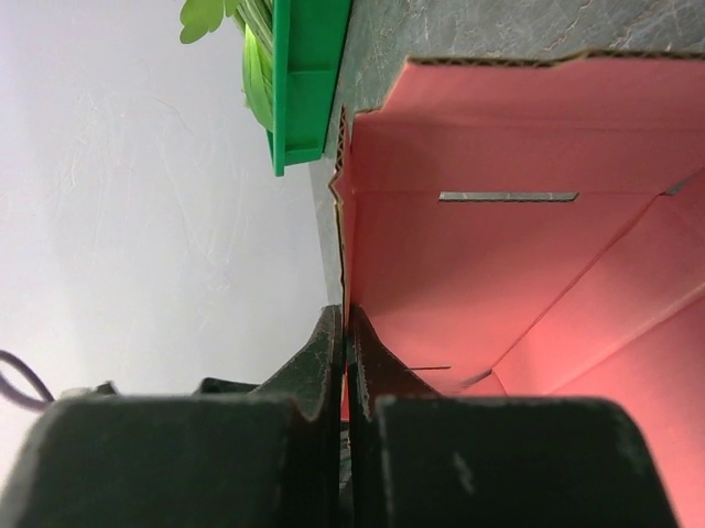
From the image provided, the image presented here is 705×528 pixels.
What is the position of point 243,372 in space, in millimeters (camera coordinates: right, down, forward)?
(-184, 186, 742)

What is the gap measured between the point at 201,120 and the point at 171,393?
449 millimetres

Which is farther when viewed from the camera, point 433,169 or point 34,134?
point 34,134

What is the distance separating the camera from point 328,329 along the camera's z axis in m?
0.120

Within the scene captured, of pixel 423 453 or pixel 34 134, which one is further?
pixel 34 134

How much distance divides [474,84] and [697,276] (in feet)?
0.252

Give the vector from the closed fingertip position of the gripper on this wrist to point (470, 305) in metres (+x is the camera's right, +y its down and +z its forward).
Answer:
(0.046, -0.003, 0.007)

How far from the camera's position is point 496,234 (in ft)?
0.409

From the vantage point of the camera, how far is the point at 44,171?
632 millimetres

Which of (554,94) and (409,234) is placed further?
(409,234)

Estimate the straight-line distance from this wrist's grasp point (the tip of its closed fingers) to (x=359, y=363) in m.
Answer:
0.055

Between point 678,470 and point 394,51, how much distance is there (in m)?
0.251

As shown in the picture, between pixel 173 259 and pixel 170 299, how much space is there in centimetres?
6.7

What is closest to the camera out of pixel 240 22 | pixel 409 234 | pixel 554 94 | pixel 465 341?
pixel 554 94

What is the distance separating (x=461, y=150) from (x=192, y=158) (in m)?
0.658

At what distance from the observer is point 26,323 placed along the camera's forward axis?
0.652 m

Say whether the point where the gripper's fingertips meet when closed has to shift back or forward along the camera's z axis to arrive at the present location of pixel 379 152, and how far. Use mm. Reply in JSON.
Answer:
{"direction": "back", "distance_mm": 49}

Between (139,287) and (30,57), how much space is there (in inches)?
14.20

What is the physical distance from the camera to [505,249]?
0.130m

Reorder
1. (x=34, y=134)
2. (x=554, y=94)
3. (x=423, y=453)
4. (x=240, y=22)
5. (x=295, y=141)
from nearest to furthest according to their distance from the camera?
(x=423, y=453)
(x=554, y=94)
(x=240, y=22)
(x=295, y=141)
(x=34, y=134)

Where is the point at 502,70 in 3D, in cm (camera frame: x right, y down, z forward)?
(2.7, -3.5, 7.7)

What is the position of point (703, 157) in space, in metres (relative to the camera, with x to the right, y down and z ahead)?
(0.083, -0.025, 0.101)

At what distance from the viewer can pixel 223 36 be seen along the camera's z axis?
0.660 metres

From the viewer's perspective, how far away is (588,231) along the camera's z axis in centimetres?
12.4

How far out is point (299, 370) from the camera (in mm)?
91

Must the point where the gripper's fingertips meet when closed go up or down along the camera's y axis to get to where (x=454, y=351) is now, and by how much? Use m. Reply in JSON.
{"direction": "down", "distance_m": 0.020}

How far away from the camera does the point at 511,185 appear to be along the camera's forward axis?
10.8 cm
